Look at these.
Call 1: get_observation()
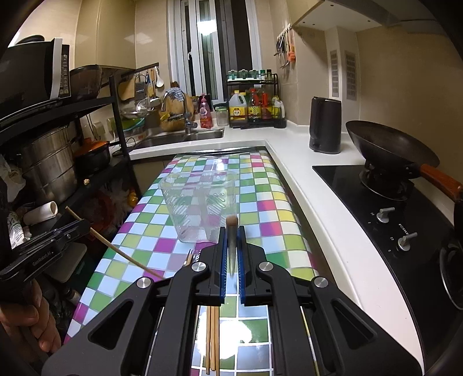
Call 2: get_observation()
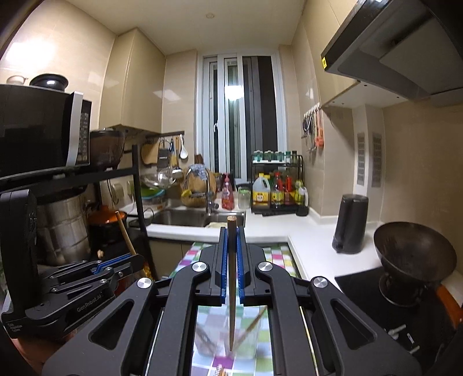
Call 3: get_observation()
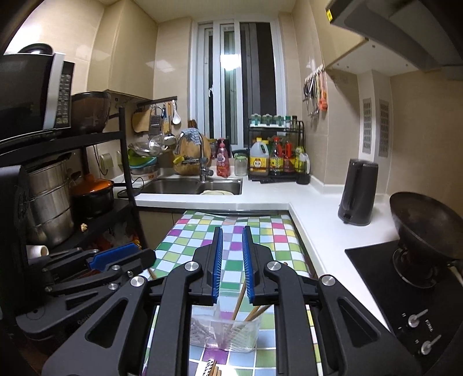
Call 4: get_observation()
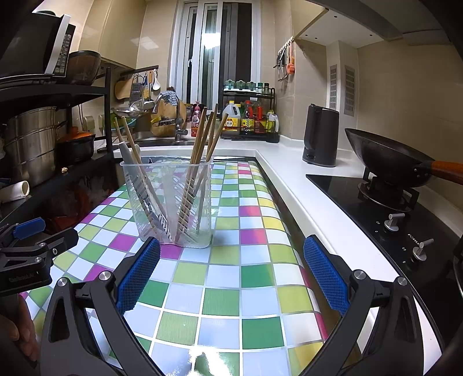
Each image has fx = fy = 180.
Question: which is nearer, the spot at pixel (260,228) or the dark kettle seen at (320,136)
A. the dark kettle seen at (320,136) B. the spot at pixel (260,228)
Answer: B. the spot at pixel (260,228)

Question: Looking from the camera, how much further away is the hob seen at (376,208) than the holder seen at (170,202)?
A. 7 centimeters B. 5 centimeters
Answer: B. 5 centimeters

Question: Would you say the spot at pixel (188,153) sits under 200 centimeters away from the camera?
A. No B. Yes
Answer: B. Yes

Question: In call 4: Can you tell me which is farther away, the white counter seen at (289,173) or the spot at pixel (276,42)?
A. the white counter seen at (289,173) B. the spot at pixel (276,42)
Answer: B. the spot at pixel (276,42)

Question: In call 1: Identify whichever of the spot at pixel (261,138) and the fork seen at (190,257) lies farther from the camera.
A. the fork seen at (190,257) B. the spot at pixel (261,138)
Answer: B. the spot at pixel (261,138)

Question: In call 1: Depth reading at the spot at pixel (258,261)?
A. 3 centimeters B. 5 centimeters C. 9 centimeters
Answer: C. 9 centimeters

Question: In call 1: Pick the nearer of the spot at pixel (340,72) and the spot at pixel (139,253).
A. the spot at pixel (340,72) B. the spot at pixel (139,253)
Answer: B. the spot at pixel (139,253)

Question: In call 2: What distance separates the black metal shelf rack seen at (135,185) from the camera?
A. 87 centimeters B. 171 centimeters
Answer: A. 87 centimeters

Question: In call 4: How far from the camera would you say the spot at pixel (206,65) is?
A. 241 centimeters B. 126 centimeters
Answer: B. 126 centimeters

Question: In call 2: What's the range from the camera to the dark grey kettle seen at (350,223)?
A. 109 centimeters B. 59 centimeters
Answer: B. 59 centimeters

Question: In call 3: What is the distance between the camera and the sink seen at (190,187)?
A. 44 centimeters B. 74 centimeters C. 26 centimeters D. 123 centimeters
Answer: D. 123 centimeters

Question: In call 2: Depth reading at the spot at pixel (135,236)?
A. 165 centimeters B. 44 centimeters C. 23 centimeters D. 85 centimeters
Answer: D. 85 centimeters

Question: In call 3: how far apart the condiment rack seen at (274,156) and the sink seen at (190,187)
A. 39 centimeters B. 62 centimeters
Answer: B. 62 centimeters

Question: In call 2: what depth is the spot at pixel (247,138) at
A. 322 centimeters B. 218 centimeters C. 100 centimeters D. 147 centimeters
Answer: D. 147 centimeters

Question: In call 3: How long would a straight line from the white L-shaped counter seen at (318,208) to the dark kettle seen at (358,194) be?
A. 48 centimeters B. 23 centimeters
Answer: B. 23 centimeters

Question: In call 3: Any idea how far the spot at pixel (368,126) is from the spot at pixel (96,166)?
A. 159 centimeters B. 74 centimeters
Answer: A. 159 centimeters

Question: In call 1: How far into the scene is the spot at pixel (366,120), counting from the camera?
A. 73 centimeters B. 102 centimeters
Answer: A. 73 centimeters

